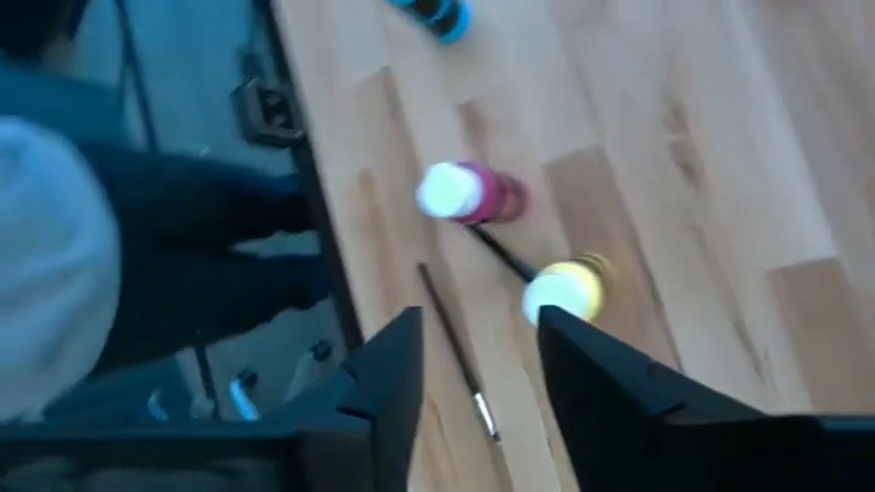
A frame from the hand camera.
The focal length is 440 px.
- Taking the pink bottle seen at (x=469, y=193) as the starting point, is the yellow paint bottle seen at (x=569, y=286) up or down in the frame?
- Down
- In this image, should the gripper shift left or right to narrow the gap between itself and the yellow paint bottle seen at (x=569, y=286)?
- Right
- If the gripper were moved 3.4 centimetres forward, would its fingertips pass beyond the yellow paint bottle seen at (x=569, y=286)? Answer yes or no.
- No
